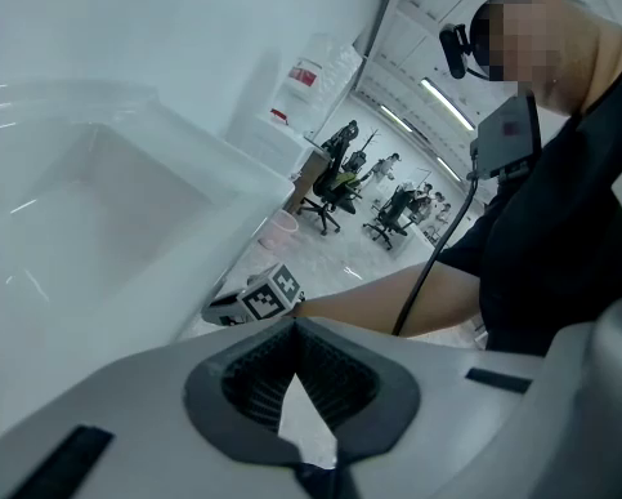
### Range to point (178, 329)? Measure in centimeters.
It's about 12.7 centimeters away.

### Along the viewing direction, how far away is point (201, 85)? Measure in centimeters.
Its depth is about 49.0 centimeters.

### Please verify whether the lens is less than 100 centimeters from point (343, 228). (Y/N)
N.

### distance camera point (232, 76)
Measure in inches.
About 23.3 inches from the camera.

